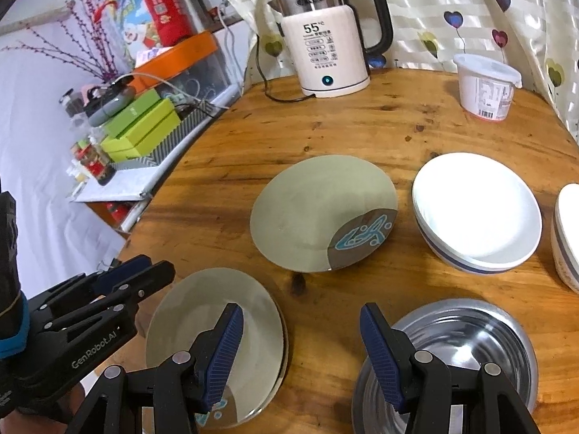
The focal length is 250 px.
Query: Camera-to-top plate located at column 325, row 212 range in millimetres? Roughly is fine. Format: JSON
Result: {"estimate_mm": 248}
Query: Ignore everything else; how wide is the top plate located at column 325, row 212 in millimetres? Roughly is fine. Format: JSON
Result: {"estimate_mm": 149}
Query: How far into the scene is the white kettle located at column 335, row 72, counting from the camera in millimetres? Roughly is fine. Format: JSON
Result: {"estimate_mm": 367}
